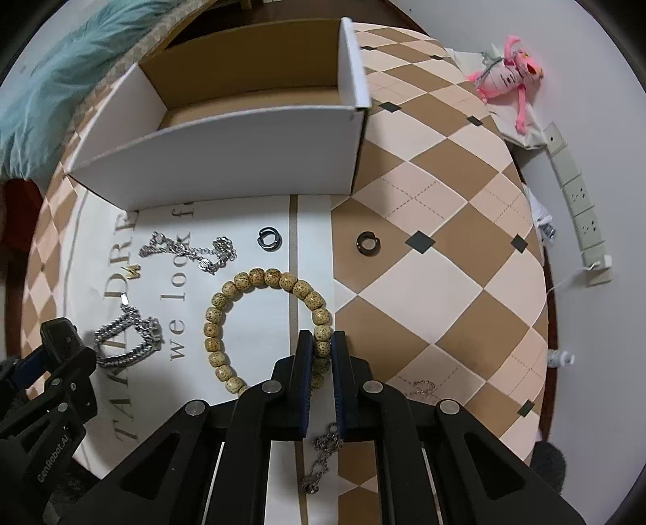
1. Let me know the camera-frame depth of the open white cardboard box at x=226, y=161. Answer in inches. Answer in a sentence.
Looking through the camera, the open white cardboard box at x=226, y=161 is about 4.3 in away.
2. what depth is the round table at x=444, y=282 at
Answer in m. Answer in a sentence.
The round table at x=444, y=282 is at a depth of 0.135 m.
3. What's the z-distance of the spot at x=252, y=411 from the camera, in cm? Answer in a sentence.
Seen from the camera, the spot at x=252, y=411 lies at a depth of 6.2 cm.
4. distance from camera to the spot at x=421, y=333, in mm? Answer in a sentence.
The estimated depth of the spot at x=421, y=333 from the camera is 129 mm.
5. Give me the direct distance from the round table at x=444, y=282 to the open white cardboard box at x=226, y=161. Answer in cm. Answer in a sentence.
The segment joining the round table at x=444, y=282 and the open white cardboard box at x=226, y=161 has a length of 13.8 cm.
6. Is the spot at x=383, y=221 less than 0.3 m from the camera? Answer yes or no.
yes
